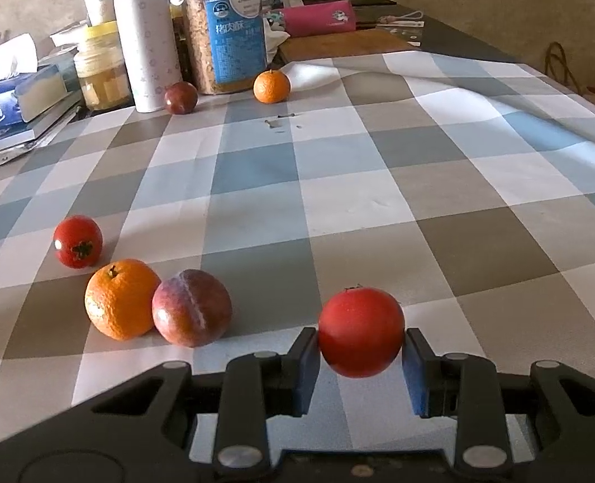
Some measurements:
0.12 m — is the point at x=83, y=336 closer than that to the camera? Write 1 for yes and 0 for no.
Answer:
0
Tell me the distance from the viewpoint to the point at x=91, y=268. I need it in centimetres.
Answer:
24.5
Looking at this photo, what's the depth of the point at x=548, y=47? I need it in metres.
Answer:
1.467
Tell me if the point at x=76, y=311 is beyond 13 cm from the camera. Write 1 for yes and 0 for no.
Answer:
1
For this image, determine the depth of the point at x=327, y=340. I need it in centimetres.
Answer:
13.3
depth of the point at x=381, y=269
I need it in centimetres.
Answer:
21.3
